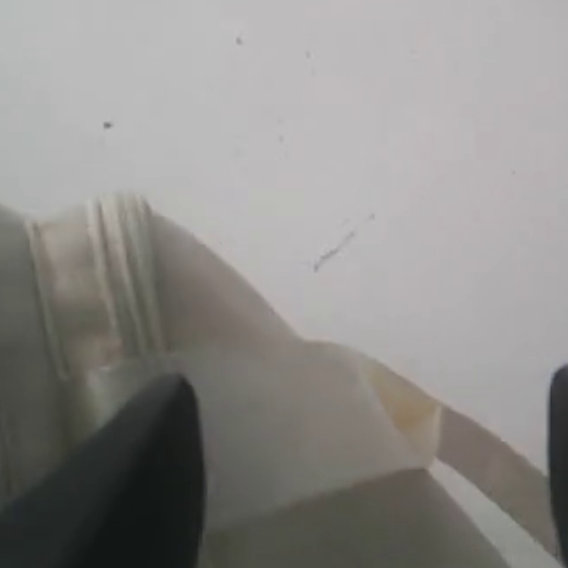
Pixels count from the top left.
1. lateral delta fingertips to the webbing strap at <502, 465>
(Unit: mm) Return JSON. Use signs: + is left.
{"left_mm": -55}
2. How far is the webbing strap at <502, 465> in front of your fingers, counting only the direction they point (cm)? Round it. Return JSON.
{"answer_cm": 18}
